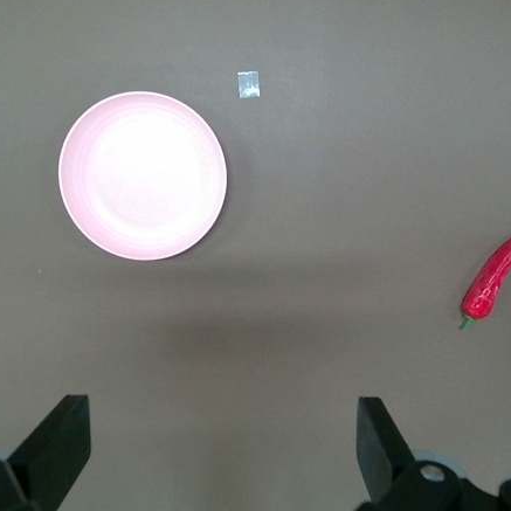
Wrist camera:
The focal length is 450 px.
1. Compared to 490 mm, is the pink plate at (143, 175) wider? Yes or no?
No.
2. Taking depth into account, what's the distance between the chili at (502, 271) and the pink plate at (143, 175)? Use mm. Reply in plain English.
It comes to 457 mm.
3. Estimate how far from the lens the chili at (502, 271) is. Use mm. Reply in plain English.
Roughly 558 mm.
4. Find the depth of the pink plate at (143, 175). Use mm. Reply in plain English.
Roughly 550 mm.
